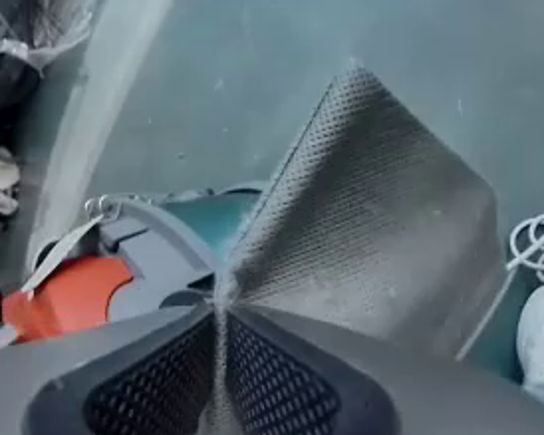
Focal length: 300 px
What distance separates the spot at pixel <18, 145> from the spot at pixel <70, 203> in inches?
27.5

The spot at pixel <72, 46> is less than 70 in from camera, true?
Yes

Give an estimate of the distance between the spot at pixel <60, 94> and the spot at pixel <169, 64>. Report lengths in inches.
25.0

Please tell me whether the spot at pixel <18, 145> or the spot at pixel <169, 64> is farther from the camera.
spot at pixel <18, 145>

